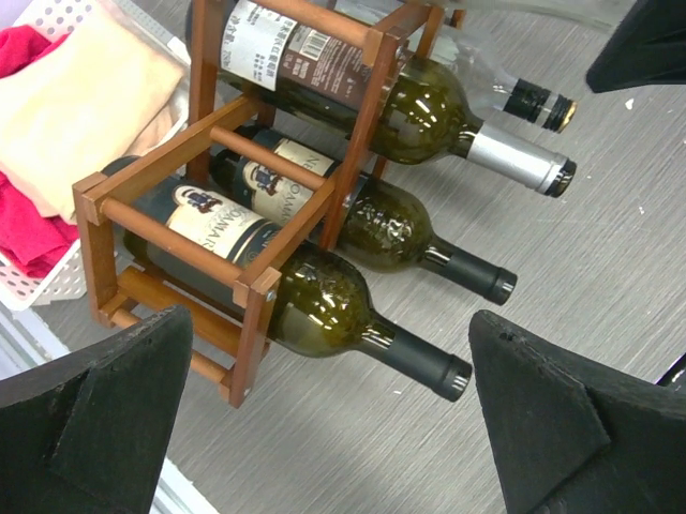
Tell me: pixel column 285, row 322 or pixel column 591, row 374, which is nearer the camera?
Pixel column 591, row 374.
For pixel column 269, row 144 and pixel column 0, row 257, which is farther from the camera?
Pixel column 0, row 257.
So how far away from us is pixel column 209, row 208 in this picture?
32cm.
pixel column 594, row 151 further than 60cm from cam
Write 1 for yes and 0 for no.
0
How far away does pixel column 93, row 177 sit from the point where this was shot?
27cm.
